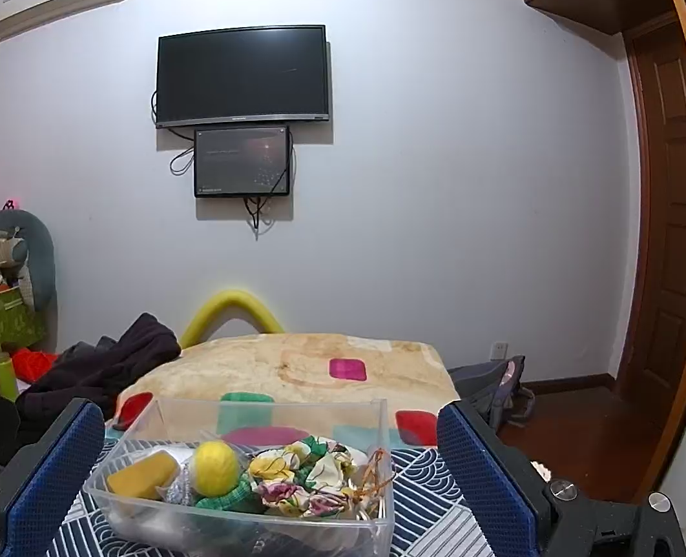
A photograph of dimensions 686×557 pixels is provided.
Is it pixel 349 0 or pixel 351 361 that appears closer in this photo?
pixel 351 361

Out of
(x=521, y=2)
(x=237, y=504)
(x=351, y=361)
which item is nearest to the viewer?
(x=237, y=504)

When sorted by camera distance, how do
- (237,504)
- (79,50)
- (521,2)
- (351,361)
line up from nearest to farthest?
(237,504) < (351,361) < (79,50) < (521,2)

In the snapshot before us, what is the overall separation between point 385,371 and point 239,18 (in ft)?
5.166

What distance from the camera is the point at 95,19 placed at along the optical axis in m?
1.375

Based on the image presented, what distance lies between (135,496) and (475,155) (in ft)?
5.855

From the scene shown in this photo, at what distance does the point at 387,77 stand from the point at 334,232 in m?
0.734

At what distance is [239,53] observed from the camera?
1444 mm

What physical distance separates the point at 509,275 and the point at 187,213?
1.509 m

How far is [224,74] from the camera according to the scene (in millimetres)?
1454

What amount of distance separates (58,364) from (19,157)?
51.58 inches

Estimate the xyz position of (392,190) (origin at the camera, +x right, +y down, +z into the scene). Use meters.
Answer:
(0.218, -0.376, 1.682)

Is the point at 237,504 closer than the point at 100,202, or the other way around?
the point at 237,504

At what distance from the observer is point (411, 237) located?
1.729 metres

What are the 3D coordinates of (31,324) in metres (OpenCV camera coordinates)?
(-1.412, 0.203, 1.421)

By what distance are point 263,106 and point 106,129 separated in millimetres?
742

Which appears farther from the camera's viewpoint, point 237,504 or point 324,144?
point 324,144

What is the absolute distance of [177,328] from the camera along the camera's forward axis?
5.561ft

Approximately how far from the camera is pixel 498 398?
1.579m

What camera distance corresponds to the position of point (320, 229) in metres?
1.682

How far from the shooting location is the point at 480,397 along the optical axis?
1622mm

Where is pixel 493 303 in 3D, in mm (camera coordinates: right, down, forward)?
(731, 110, 1830)

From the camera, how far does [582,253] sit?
1.837 m
